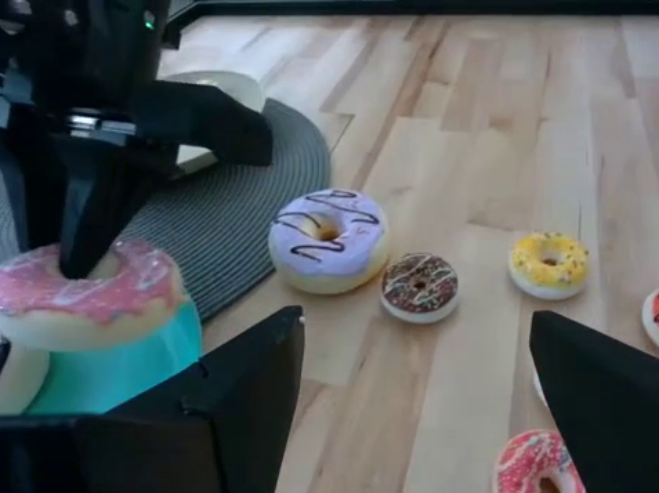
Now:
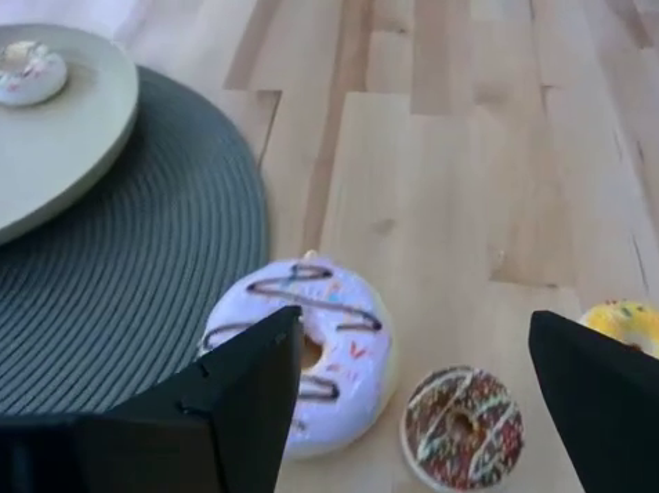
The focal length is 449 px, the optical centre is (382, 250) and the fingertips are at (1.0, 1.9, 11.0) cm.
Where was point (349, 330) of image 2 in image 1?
[358, 221]
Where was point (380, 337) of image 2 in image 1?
[377, 227]
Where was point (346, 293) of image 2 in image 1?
[361, 205]
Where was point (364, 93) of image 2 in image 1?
[409, 117]
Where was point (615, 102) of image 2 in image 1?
[593, 131]
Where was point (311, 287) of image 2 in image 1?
[341, 201]
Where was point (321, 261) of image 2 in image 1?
[352, 191]
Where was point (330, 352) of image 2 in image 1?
[345, 231]
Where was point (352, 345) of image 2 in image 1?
[358, 228]
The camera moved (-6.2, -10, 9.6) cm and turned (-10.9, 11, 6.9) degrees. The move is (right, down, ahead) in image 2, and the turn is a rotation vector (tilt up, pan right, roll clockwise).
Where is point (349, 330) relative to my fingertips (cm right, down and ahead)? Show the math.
Match in image 1: (358, 221)
Lens distortion: small
With the camera's turn undone = (358, 221) rotated by (10.9, -11, -6.9) degrees = (258, 140)
Disparity in y = 140 - 330 = -190 px
Pixels from centre = 140 - 250 = -110 px
Depth = (focal length * move down - pixels from centre * move ahead) / disparity = (449 * (-10) - (-110) * 9.6) / (-190) = (-4490 - (-1056)) / (-190) = -3434 / (-190) = 18.1 cm
Right of the camera = (x - centre x) * depth / focal length = (349 - 382) * 18.1 / 449 = -1.3 cm
Down from the camera = (y - centre y) * depth / focal length = (330 - 250) * 18.1 / 449 = 3.2 cm
From the fingertips = (right, down, depth) - fingertips = (-1.3, 3.2, 18.1) - (1.0, 1.9, 11.0) = (-2.3, 1.3, 7.1) cm
Would the fingertips close on that exact spot? no
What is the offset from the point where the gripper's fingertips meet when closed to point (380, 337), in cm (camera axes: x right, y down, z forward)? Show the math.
Match in image 1: (377, 227)
Lens distortion: small
With the camera's turn undone = (377, 227) rotated by (10.9, -11, -6.9) degrees = (280, 144)
Disparity in y = 144 - 337 = -193 px
Pixels from centre = 144 - 250 = -106 px
Depth = (focal length * move down - pixels from centre * move ahead) / disparity = (449 * (-10) - (-106) * 9.6) / (-193) = (-4490 - (-1017.6)) / (-193) = -3472.4 / (-193) = 18.0 cm
Right of the camera = (x - centre x) * depth / focal length = (380 - 382) * 18.0 / 449 = -0.1 cm
Down from the camera = (y - centre y) * depth / focal length = (337 - 250) * 18.0 / 449 = 3.5 cm
From the fingertips = (right, down, depth) - fingertips = (-0.1, 3.5, 18.0) - (1.0, 1.9, 11.0) = (-1.1, 1.6, 7.0) cm
Would the fingertips close on that exact spot? no
